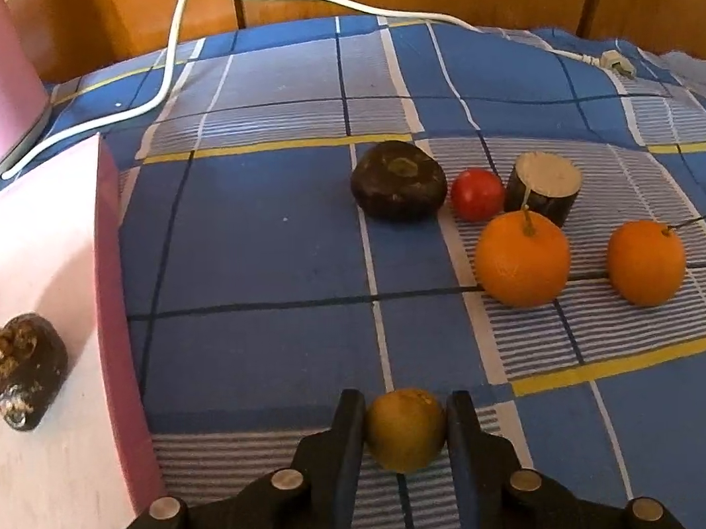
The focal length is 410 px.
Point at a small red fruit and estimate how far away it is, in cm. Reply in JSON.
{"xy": [478, 196], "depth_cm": 17.4}
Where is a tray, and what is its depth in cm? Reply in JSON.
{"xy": [84, 462], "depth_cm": 10.2}
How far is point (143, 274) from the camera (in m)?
0.154
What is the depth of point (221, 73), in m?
0.259
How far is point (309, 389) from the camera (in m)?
0.135
